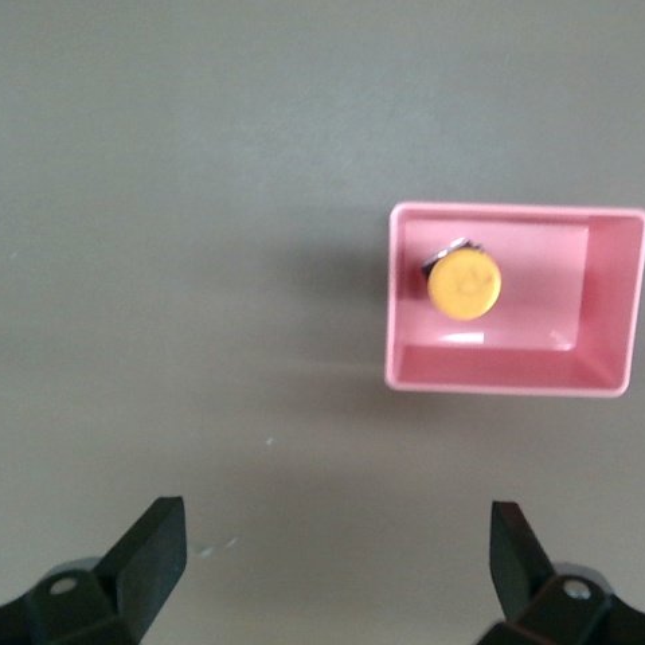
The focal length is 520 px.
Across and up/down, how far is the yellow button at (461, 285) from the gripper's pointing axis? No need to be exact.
right 6 centimeters / up 7 centimeters
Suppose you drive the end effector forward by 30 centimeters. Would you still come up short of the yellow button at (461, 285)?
no
